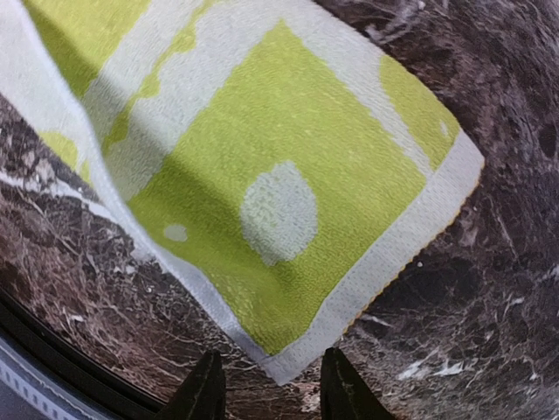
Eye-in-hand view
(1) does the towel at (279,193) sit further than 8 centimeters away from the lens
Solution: yes
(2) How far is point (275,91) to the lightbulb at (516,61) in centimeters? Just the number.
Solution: no lightbulb in this image
